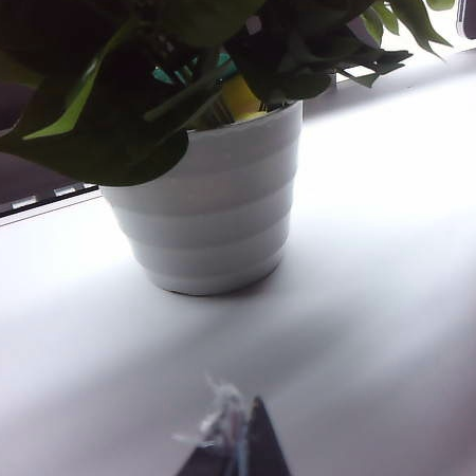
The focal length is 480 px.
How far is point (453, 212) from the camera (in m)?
0.423
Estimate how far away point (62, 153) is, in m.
0.196
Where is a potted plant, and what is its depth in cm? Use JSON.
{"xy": [169, 74], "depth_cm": 22.3}
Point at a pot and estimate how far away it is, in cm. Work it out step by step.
Pixel: (204, 226)
Edges: (126, 234), (292, 188)
Apparent size = sqrt((292 - 126)**2 + (234 - 188)**2) = 172 px
Physical size ~ 11.5 cm
Depth = focal length * physical size / apparent size = 480 * 11.5 / 172 = 32.1 cm
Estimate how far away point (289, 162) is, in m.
0.317
